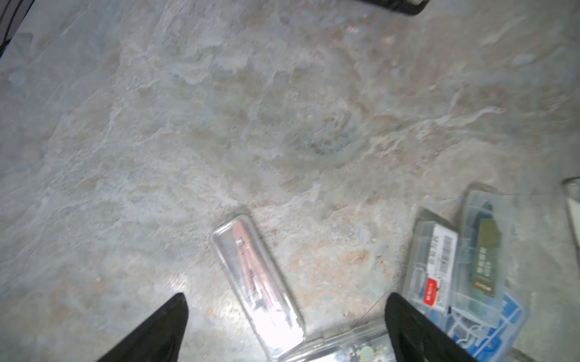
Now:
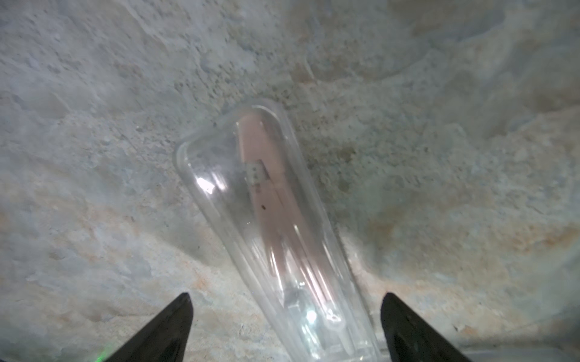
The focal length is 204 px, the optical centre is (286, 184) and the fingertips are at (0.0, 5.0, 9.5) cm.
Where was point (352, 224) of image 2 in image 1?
[282, 261]
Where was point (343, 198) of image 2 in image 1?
[276, 250]
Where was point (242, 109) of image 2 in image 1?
[233, 219]
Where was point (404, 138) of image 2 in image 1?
[293, 223]
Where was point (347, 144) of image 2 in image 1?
[273, 227]
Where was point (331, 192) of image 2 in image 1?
[270, 248]
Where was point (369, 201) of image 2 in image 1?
[286, 250]
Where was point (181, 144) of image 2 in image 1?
[209, 234]
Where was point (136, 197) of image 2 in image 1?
[182, 262]
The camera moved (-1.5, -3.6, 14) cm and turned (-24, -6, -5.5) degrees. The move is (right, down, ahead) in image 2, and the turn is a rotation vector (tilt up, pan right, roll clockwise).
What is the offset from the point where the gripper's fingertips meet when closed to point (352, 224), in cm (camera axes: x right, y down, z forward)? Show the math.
Match in image 1: (282, 261)
Lens distortion: small
Corrected for the turn = (282, 261) rotated by (24, 6, 5.5) degrees = (300, 173)
Disparity in x = 300 - 352 = -52 px
Pixels from centre = 300 - 286 = 14 px
Depth = (focal length * move right - pixels from centre * move ahead) / disparity = (204 * (-1.5) - 14 * 14) / (-52) = (-306 - 196) / (-52) = -502 / (-52) = 9.7 cm
Right of the camera = (x - centre x) * depth / focal length = (352 - 286) * 9.7 / 204 = 3.1 cm
Down from the camera = (y - centre y) * depth / focal length = (224 - 184) * 9.7 / 204 = 1.9 cm
Offset = (right, down, depth) - fingertips = (3.1, 1.9, 9.7) - (0.0, 5.0, 9.5) = (3.1, -3.1, 0.2) cm
Would closing now pinch that exact spot? no
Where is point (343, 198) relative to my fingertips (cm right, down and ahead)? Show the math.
Match in image 1: (276, 250)
Lens distortion: small
Corrected for the turn = (276, 250) rotated by (24, 6, 5.5) degrees = (296, 162)
Disparity in x = 296 - 343 = -47 px
Pixels from centre = 296 - 286 = 10 px
Depth = (focal length * move right - pixels from centre * move ahead) / disparity = (204 * (-1.5) - 10 * 14) / (-47) = (-306 - 140) / (-47) = -446 / (-47) = 9.5 cm
Right of the camera = (x - centre x) * depth / focal length = (343 - 286) * 9.5 / 204 = 2.7 cm
Down from the camera = (y - centre y) * depth / focal length = (198 - 184) * 9.5 / 204 = 0.7 cm
Offset = (right, down, depth) - fingertips = (2.7, 0.7, 9.5) - (0.0, 5.0, 9.5) = (2.7, -4.3, 0.0) cm
Would closing now pinch that exact spot? no
